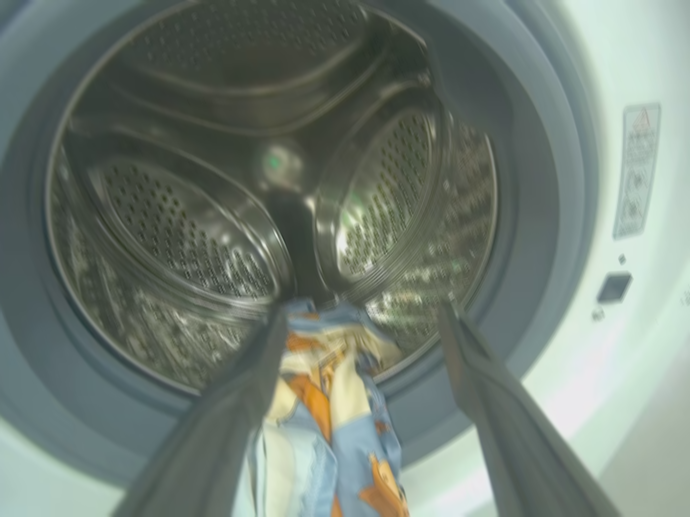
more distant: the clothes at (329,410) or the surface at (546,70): The clothes at (329,410).
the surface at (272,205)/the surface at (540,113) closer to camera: The surface at (540,113).
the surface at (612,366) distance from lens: 241 millimeters.
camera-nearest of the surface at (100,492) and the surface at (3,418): The surface at (3,418).
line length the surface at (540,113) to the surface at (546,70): 18 millimeters.
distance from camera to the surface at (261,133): 415 millimeters.
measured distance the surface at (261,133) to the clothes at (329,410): 315 millimeters.
